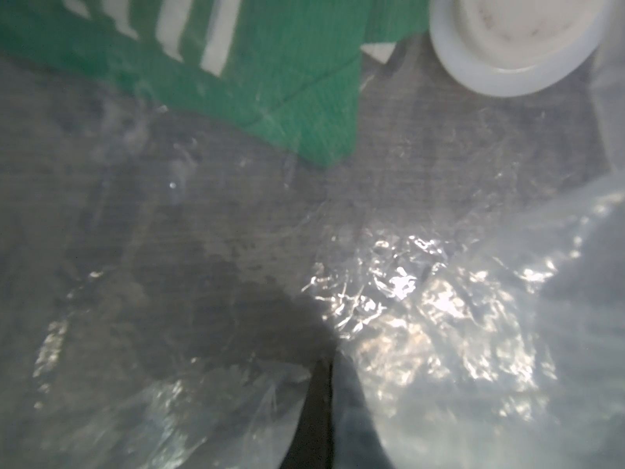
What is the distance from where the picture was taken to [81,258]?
79mm

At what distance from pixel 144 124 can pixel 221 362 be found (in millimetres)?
74

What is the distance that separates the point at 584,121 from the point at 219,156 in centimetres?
13.8

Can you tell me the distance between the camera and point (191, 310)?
0.087 metres

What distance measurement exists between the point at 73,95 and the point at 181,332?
7.0 centimetres

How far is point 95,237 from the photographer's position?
79 mm

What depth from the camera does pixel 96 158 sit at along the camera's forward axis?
7.6 centimetres

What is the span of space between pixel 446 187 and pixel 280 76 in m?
0.066

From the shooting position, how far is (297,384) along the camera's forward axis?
3.91 inches

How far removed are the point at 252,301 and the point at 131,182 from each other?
0.049 metres

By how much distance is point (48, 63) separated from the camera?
70mm

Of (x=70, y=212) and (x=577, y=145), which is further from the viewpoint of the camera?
(x=577, y=145)

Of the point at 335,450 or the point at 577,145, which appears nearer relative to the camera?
the point at 335,450

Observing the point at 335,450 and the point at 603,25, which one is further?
the point at 603,25

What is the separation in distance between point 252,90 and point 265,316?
0.068m

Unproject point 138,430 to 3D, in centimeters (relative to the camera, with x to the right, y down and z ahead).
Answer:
(-5.6, 5.9, 8.8)

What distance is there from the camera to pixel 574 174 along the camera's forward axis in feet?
0.329

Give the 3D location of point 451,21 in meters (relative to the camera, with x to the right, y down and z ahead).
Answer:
(0.046, -0.065, 0.083)

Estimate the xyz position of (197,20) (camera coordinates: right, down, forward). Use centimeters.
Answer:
(-3.1, -5.4, 7.0)

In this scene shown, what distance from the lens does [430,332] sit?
0.105m

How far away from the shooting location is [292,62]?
0.076m
